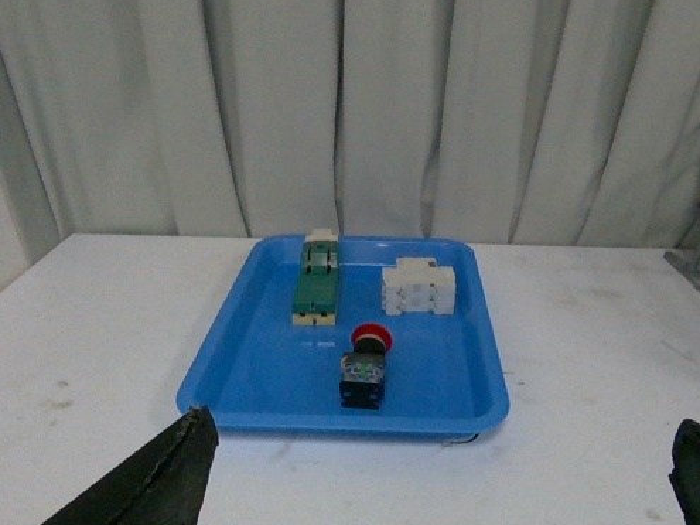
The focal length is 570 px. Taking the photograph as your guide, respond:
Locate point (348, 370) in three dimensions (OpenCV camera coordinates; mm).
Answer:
(-1, 90, 467)

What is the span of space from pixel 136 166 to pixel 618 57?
579mm

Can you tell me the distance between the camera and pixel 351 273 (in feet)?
2.22

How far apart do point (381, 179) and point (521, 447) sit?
1.239 ft

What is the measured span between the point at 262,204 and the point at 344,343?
25.2cm

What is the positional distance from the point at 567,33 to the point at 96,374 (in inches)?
22.61

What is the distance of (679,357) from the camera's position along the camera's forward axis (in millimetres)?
526

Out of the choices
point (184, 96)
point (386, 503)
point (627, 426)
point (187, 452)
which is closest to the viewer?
point (187, 452)

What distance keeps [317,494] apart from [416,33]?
0.47 m

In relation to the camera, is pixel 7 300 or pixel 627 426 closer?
pixel 627 426

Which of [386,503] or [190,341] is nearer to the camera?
[386,503]

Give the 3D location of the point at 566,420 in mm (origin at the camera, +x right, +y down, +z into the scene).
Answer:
(181, 132, 453)

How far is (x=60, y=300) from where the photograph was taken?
633mm

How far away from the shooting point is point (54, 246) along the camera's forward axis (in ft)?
2.51

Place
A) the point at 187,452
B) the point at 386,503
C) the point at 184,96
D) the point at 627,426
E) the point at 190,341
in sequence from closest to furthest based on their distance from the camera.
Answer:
the point at 187,452
the point at 386,503
the point at 627,426
the point at 190,341
the point at 184,96

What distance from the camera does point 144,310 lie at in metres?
0.61

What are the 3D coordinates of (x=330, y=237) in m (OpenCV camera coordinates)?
(-0.022, -0.029, 0.662)

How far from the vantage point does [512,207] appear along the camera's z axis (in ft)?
2.32

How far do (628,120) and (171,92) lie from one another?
20.32 inches

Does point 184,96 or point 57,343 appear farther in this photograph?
point 184,96

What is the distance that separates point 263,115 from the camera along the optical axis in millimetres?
663

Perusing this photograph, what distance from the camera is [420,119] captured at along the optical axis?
65.2 cm

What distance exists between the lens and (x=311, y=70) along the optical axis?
2.080 ft
